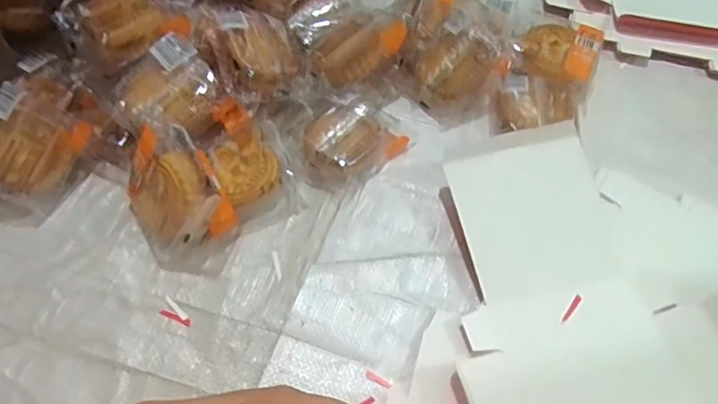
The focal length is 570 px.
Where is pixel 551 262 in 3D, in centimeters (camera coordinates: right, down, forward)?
(16.1, 5.1, 47.5)

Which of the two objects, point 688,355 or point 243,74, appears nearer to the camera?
point 688,355

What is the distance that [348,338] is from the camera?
45.4 cm

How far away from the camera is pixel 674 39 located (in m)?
0.605

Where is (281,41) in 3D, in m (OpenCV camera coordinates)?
(-0.073, -0.151, 0.535)

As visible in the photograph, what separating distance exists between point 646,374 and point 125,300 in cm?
41.6

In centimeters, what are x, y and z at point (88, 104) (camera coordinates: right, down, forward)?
(-26.3, -9.5, 55.1)

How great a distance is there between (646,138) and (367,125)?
0.275 meters

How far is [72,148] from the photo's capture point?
1.679 feet

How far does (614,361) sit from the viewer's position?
0.437 metres

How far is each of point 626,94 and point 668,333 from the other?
257 mm

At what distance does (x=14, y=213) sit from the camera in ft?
1.673

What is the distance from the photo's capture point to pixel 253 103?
50.9 cm

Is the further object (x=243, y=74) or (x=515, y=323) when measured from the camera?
(x=243, y=74)

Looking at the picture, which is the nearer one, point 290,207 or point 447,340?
point 447,340

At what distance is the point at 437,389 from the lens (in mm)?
423

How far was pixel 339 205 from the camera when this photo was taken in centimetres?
51.4

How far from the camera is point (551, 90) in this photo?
543mm

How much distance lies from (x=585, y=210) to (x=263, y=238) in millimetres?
283

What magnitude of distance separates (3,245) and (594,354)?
506 millimetres

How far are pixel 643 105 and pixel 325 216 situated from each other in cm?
34.5
